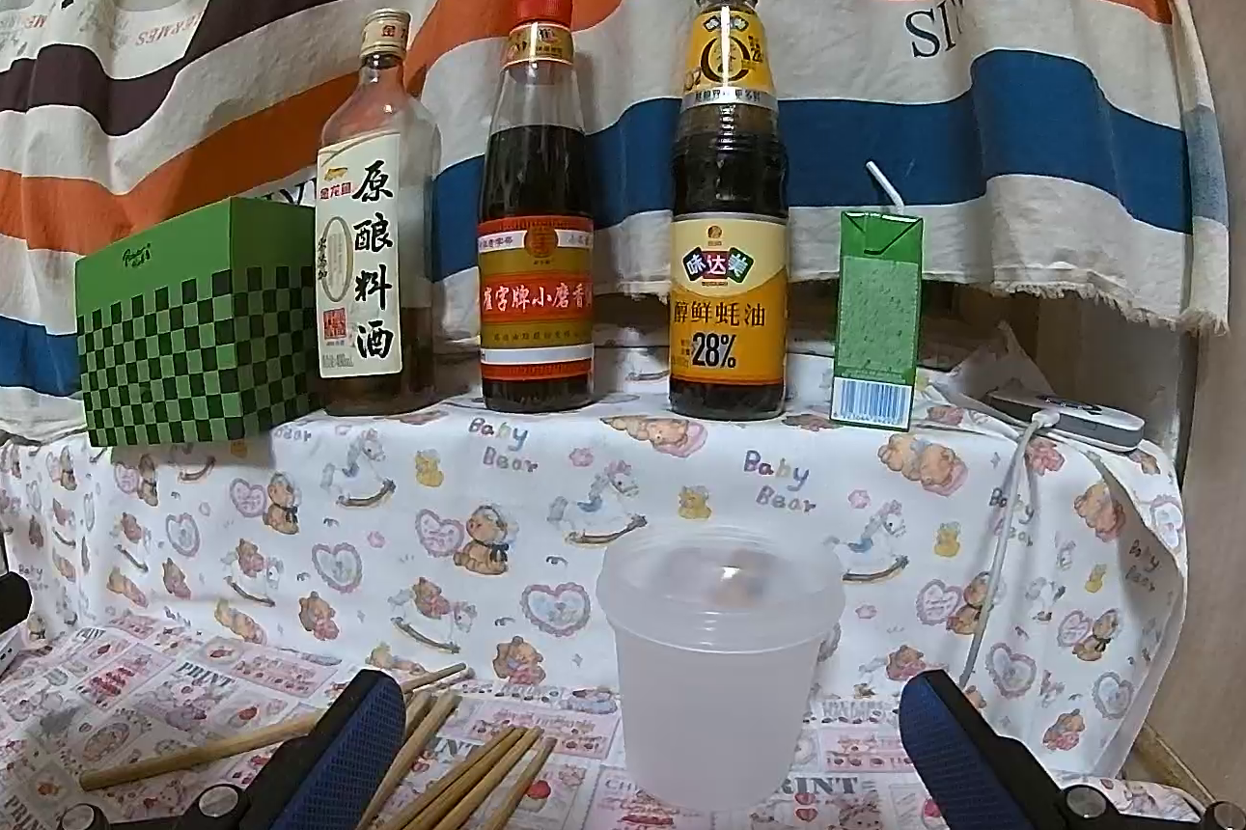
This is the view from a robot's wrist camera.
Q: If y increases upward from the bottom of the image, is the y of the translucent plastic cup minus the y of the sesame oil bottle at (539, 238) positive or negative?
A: negative
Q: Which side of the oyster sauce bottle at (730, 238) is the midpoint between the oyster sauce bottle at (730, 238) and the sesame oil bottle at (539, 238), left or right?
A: left
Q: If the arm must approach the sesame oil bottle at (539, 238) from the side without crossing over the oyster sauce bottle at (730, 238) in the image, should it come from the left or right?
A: left
